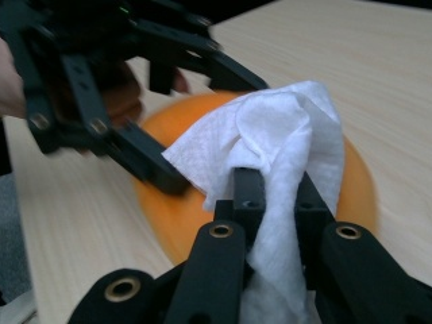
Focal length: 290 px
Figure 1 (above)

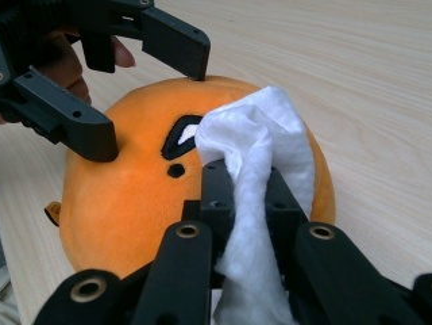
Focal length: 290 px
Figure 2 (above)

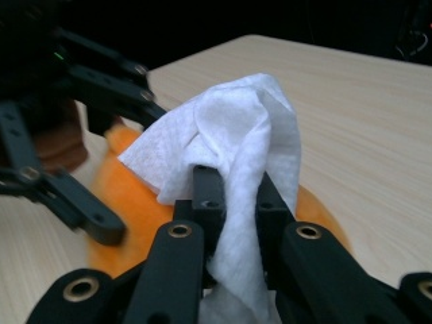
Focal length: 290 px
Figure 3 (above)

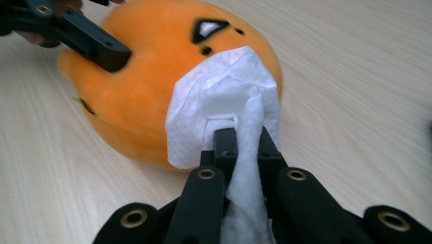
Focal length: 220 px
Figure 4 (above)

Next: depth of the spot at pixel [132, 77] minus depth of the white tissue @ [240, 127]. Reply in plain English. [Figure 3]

The additional distance from the camera to the spot at pixel [132, 77], beyond the white tissue @ [240, 127], is 8.9 centimeters.

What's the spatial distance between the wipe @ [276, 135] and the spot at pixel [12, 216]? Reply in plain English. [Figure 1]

The distance of the wipe @ [276, 135] from the spot at pixel [12, 216] is about 142.4 centimeters.

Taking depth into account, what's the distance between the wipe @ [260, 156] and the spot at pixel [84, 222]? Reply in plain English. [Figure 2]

The spot at pixel [84, 222] lies at a distance from the wipe @ [260, 156] of about 6.9 centimeters.

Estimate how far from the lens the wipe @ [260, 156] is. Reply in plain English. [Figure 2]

The distance from the camera to the wipe @ [260, 156] is 9.1 centimeters.

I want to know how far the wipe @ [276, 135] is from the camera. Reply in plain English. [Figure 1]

From the look of it, the wipe @ [276, 135] is 8.8 centimeters from the camera.

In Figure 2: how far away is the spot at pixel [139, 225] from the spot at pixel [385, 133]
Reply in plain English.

Straight-line distance, the spot at pixel [385, 133] to the spot at pixel [139, 225]: 18.6 centimeters.

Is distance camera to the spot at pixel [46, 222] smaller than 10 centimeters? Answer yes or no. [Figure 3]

No

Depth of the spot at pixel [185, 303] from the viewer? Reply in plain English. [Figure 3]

The distance between the camera and the spot at pixel [185, 303] comes out to 4.6 centimeters.

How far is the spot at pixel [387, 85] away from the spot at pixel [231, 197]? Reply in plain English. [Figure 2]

Between the spot at pixel [387, 85] and the spot at pixel [231, 197], the distance is 21.8 centimeters.

